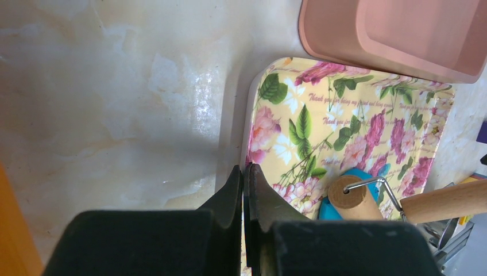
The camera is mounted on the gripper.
Suppose a toy car drives from the wooden roller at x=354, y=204 straight to the photo's left side. Does it have to cross the middle of the photo? -> Yes
Looking at a see-through print of this image from the printed side, is the wooden rolling pin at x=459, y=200 to the left or right of the wooden roller? -> Right
Of the two upright gridlines in a rule-of-thirds overlay, which one, left or right, is more distant from the wooden rolling pin? -> Left
